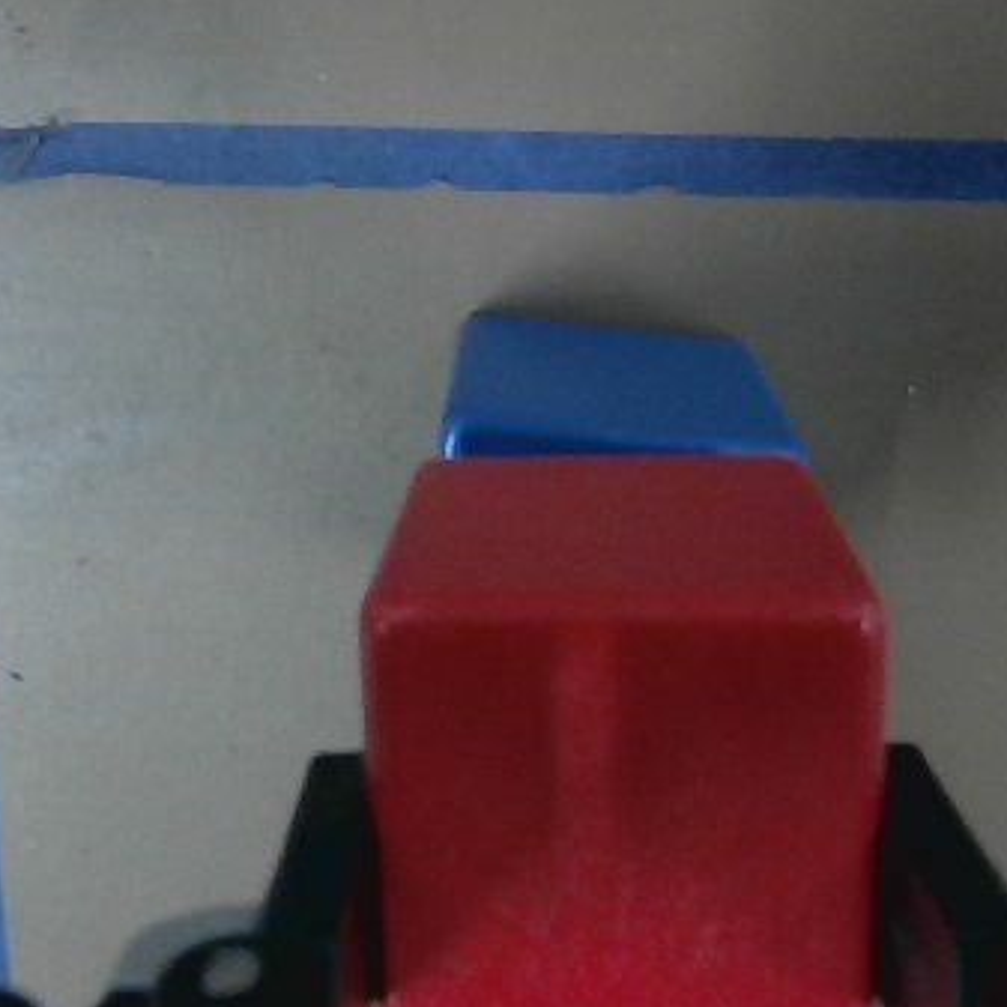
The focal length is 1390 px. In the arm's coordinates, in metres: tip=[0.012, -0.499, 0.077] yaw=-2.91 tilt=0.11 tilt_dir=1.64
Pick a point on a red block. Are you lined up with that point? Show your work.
Red block: at (620, 775)
Spot straight below the gripper: (610, 822)
Offset right in the picture ~ 0.000 m
Offset up in the picture ~ 0.018 m
Picture right, in the arm's axes = (cos(yaw), sin(yaw)) = (cos(-2.91), sin(-2.91)) = (-0.973, -0.230)
Picture up, in the arm's axes = (-sin(yaw), cos(yaw)) = (0.230, -0.973)
Move = offset right * picture right + offset up * picture up = 0.000 * (-0.973, -0.230) + 0.018 * (0.230, -0.973) = (0.004, -0.018) m
New position = tip + move = (0.012, -0.499) + (0.004, -0.018) = (0.016, -0.517) m
Distance to move = sqrt(0.004**2 + (-0.018)**2) = 0.018 m
Lined up (within 0.02 m)? 0.018 < 0.02, so yes
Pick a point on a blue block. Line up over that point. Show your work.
Blue block: at (608, 389)
Spot straight below the gripper: (610, 822)
Offset right in the picture ~ 0.003 m
Offset up in the picture ~ 0.038 m
Picture right, in the arm's axes = (cos(yaw), sin(yaw)) = (cos(-2.91), sin(-2.91)) = (-0.973, -0.230)
Picture up, in the arm's axes = (-sin(yaw), cos(yaw)) = (0.230, -0.973)
Move = offset right * picture right + offset up * picture up = 0.003 * (-0.973, -0.230) + 0.038 * (0.230, -0.973) = (0.006, -0.038) m
New position = tip + move = (0.012, -0.499) + (0.006, -0.038) = (0.018, -0.537) m
Distance to move = sqrt(0.006**2 + (-0.038)**2) = 0.038 m
Lined up before the move (within 0.02 m)? 0.038 >= 0.02, so no
